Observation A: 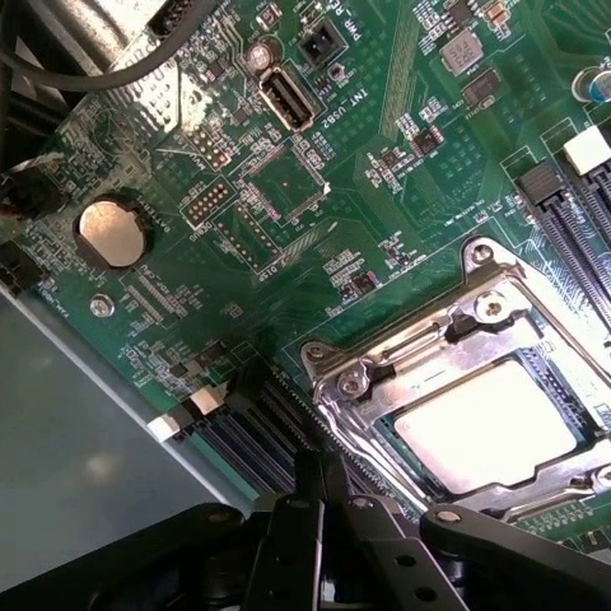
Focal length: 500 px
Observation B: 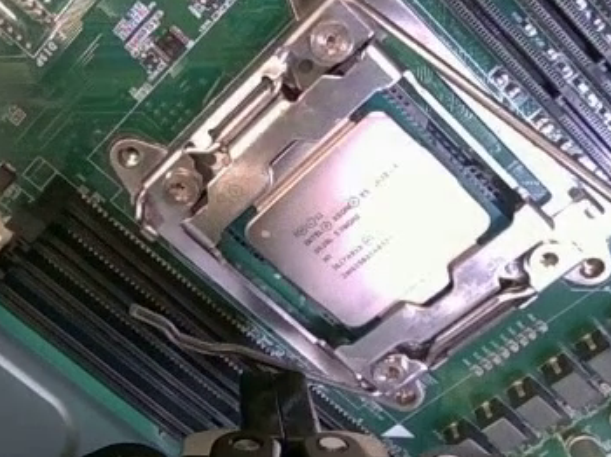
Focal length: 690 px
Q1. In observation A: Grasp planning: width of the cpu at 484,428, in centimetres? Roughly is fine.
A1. 4 cm

